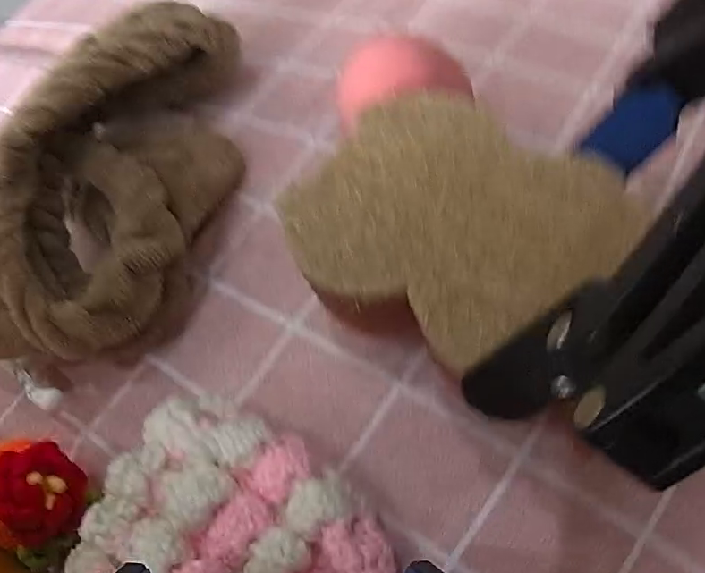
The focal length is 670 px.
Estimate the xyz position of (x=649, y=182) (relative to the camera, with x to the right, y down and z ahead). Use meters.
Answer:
(0.112, -0.043, 0.234)

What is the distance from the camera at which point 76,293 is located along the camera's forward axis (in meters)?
0.232

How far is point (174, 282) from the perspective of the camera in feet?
0.838

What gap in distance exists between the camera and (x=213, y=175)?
10.50 inches

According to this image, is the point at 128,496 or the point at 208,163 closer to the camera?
the point at 128,496

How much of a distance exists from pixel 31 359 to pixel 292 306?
0.105 m

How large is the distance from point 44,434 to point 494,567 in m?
0.180

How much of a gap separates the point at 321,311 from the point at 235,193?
0.243ft

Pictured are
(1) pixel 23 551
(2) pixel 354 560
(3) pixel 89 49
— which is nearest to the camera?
(2) pixel 354 560

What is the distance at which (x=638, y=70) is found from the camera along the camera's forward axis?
161 mm

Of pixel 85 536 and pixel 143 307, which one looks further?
pixel 143 307

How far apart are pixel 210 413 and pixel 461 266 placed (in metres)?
0.086

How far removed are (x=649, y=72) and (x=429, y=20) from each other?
17.5cm

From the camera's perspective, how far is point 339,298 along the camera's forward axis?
181 mm

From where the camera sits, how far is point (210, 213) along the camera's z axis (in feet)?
0.912

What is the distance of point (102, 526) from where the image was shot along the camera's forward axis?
173mm

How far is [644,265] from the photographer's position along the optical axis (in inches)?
3.88

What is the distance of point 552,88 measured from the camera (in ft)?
0.883

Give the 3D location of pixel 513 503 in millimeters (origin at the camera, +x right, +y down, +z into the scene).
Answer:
(50, 63, 189)

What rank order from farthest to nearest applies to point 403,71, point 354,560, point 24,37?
point 24,37 → point 403,71 → point 354,560

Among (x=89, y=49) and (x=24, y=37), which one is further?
(x=24, y=37)

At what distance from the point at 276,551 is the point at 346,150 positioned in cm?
11.9

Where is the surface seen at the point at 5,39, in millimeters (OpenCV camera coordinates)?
(-254, -202, 439)
